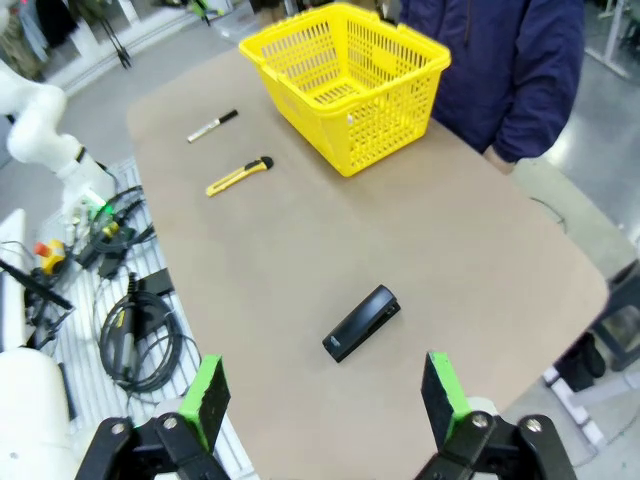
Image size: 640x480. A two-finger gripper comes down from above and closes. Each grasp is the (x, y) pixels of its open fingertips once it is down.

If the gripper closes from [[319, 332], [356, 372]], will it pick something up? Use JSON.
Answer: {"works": false, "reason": "off_balance"}

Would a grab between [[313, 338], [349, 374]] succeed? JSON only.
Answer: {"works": false, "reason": "off_balance"}

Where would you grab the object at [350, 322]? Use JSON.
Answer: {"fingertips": [[343, 305], [384, 342]]}

